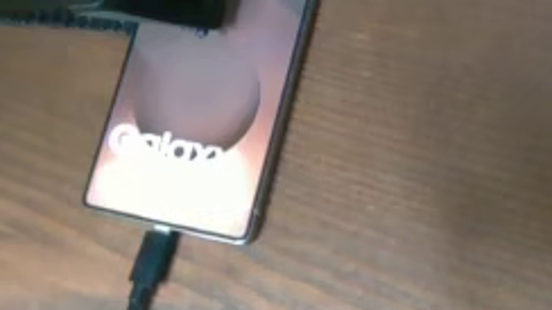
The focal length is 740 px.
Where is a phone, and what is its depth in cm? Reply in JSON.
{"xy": [191, 136], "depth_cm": 31.4}
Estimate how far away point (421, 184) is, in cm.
29.5
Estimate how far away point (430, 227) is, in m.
0.290
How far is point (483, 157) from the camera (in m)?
0.294
